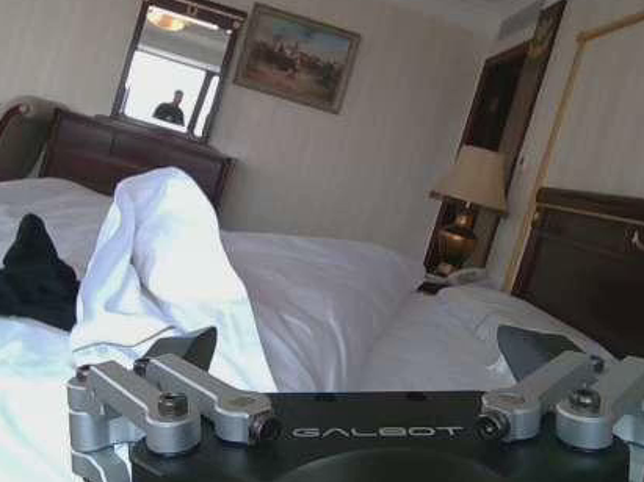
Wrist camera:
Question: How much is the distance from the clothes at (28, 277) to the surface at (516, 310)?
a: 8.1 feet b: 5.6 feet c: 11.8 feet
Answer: b

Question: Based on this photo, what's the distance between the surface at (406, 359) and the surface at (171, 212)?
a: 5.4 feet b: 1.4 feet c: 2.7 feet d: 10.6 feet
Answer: c

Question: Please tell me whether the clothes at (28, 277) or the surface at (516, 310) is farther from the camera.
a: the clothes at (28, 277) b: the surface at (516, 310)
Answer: b

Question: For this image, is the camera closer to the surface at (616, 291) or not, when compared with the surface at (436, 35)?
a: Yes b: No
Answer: a

